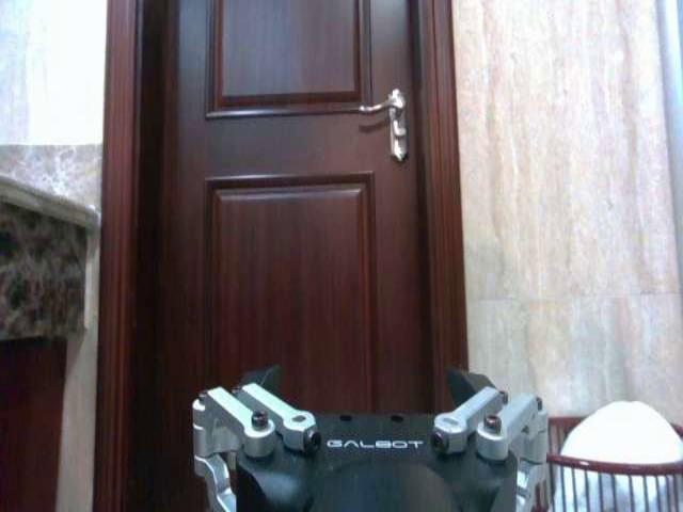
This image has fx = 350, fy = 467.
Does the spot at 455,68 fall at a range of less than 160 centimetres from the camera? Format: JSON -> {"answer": true}
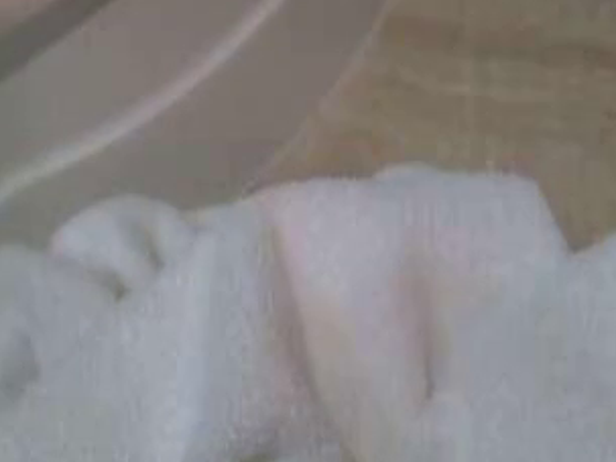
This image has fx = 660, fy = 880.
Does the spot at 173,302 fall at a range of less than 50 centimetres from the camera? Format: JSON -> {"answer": true}
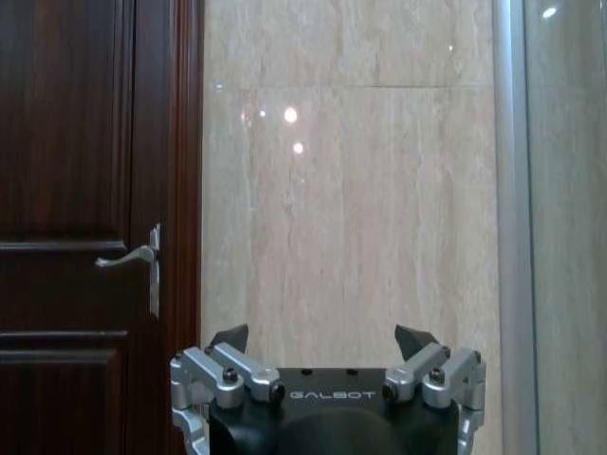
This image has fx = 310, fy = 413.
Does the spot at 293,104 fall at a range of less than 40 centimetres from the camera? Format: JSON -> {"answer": false}
